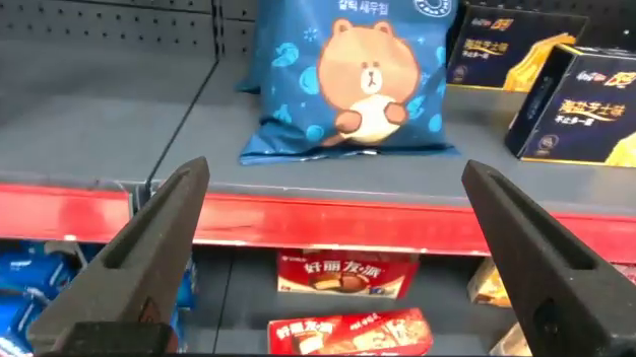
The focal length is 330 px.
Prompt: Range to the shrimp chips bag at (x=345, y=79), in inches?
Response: 11.0 inches

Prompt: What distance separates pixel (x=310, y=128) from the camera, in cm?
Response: 28.4 centimeters

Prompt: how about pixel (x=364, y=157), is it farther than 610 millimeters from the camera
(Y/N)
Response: N

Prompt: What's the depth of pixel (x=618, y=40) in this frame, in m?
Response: 0.534 meters

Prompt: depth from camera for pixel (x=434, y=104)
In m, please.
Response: 0.335 meters

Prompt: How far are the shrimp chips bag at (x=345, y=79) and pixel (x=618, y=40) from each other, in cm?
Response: 54.1 centimeters

